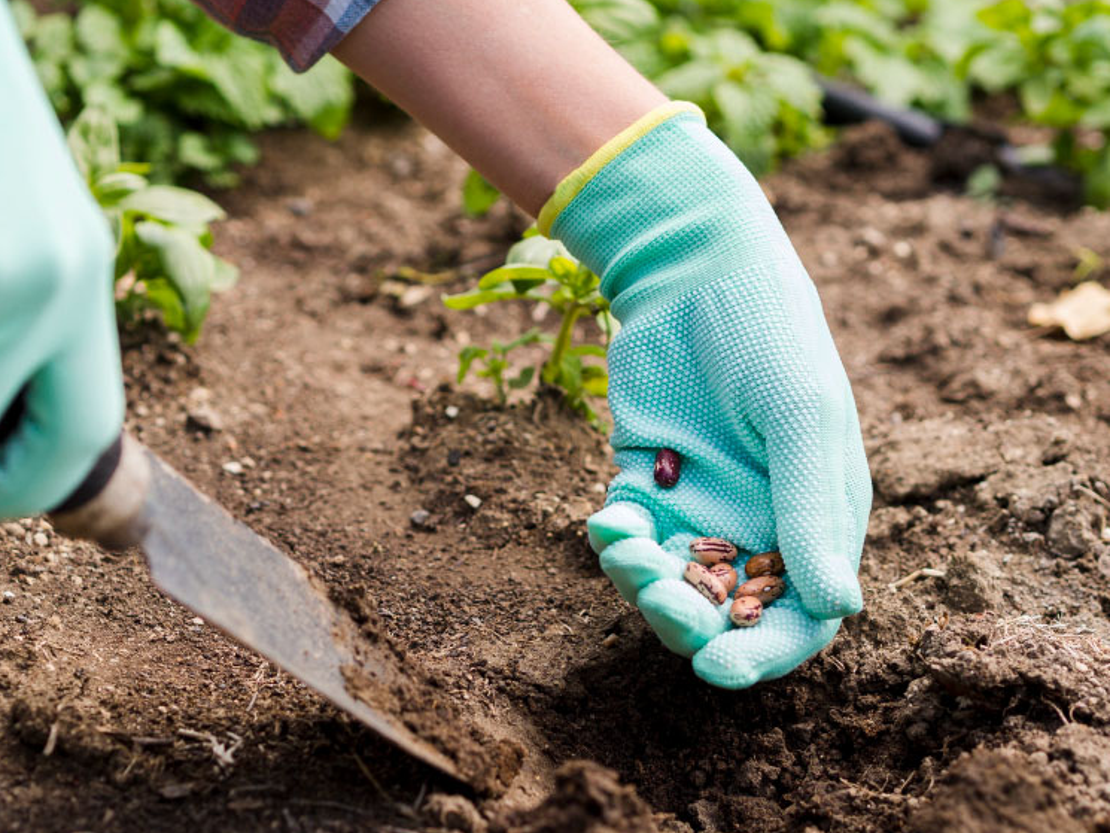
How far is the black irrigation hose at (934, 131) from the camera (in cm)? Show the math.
Edge pixels: (822, 97), (1079, 186)
True size ≈ 13.9 cm
Size in pixels = sqrt((1079 - 822)^2 + (186 - 97)^2) = 272 px
Focal length ≈ 3120 px
Distance from the camera = focal length * true size / size in pixels = 3120 * 13.9 / 272 = 159.4 cm
